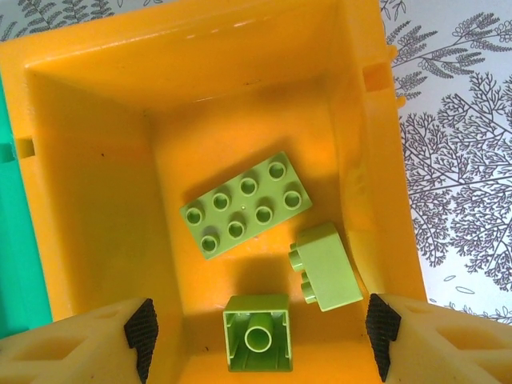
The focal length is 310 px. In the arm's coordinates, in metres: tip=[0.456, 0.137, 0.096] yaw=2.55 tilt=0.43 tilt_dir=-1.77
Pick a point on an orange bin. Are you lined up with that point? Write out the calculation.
Orange bin: pixel (88, 184)
Where the gripper would land: (284, 252)
Offset right in the picture ~ -0.068 m
Offset up in the picture ~ 0.038 m
Picture right, in the arm's axes = (cos(yaw), sin(yaw)) = (cos(2.55), sin(2.55)) = (-0.830, 0.558)
Picture up, in the arm's axes = (-sin(yaw), cos(yaw)) = (-0.558, -0.830)
Move = offset right * picture right + offset up * picture up = -0.068 * (-0.830, 0.558) + 0.038 * (-0.558, -0.830) = (0.035, -0.069) m
Goal = tip + move = (0.456, 0.137) + (0.035, -0.069) = (0.491, 0.068) m
Length of the move = sqrt(0.035**2 + (-0.069)**2) = 0.077 m
Lined up (within 0.02 m)? 0.077 >= 0.02, so no
